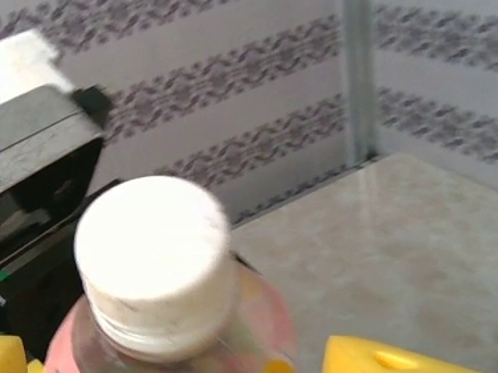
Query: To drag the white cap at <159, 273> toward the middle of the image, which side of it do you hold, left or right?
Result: Right.
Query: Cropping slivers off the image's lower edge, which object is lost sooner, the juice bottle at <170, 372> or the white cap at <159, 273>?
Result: The juice bottle.
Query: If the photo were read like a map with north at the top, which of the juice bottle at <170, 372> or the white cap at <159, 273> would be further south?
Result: The juice bottle.
